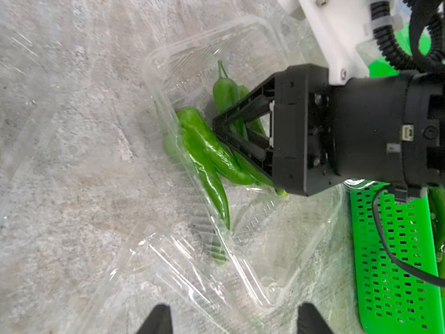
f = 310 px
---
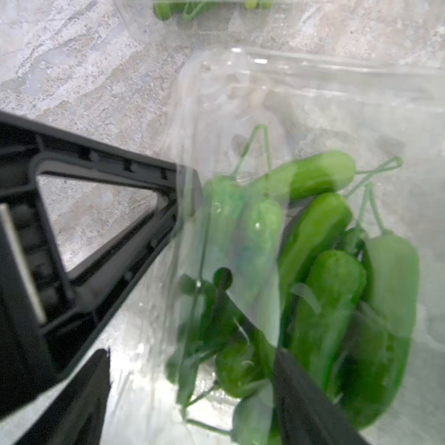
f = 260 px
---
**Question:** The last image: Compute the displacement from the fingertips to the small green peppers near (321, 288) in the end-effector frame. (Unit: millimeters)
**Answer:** 55 millimeters to the right, 8 millimeters up and 28 millimeters forward to get there.

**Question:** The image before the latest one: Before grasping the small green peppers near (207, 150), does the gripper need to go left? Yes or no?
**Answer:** Yes

